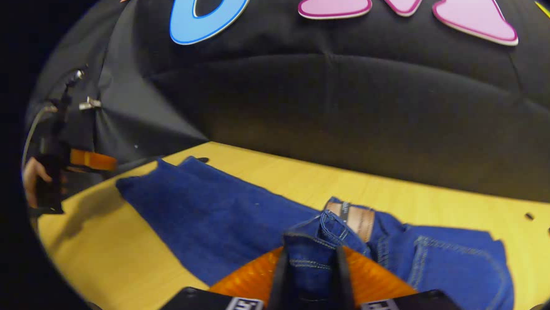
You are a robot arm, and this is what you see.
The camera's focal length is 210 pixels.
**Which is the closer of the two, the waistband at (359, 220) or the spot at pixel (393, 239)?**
spot at pixel (393, 239)

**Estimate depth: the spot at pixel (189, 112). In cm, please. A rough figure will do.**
65

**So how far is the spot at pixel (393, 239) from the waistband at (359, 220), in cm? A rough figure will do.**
5

